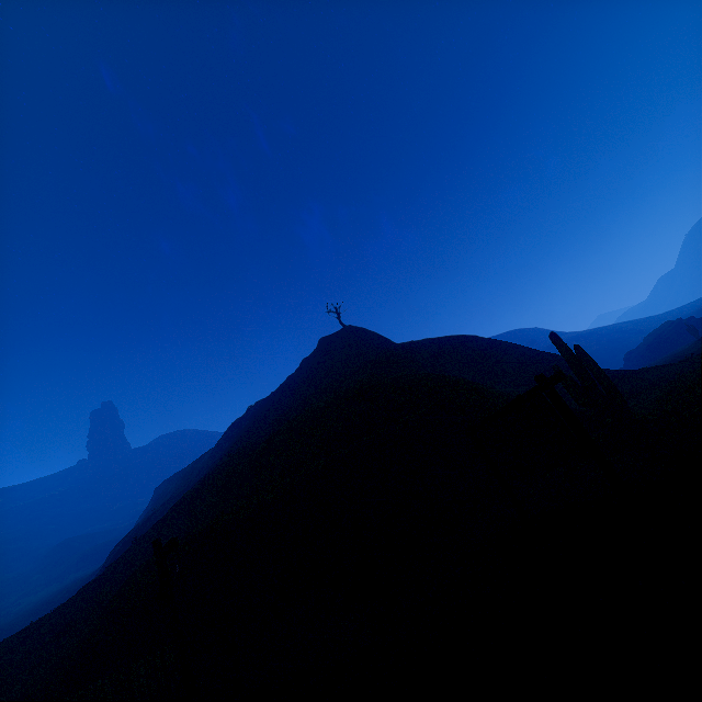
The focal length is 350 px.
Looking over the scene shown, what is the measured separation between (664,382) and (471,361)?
543 inches

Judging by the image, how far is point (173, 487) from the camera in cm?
5688

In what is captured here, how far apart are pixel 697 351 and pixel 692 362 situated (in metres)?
13.0

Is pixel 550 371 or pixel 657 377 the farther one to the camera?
pixel 550 371

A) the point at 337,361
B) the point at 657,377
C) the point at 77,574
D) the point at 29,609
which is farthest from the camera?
the point at 77,574

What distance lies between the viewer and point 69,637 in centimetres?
1769

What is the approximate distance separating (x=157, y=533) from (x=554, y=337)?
86.1 ft

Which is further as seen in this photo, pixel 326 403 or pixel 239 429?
pixel 239 429

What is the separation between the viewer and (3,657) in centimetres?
1875

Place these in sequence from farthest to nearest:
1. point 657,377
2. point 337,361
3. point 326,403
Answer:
point 337,361 > point 657,377 > point 326,403

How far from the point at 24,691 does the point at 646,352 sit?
8980cm

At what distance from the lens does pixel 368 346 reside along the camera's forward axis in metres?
38.8

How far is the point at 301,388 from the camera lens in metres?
37.9

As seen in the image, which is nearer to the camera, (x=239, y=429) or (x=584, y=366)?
(x=584, y=366)

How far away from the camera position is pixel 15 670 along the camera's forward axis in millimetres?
17219

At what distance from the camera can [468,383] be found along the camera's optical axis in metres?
14.9

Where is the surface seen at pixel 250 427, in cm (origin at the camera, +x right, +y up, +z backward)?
(-1080, -821, -3778)

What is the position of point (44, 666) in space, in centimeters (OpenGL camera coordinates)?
(-1297, -1334, -1484)

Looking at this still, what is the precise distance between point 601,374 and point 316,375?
1179 inches

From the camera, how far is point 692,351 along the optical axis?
34188mm

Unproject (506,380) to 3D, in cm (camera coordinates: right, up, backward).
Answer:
(1221, -229, -2761)

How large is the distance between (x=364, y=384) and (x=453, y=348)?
1798cm

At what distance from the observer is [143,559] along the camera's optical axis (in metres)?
22.5
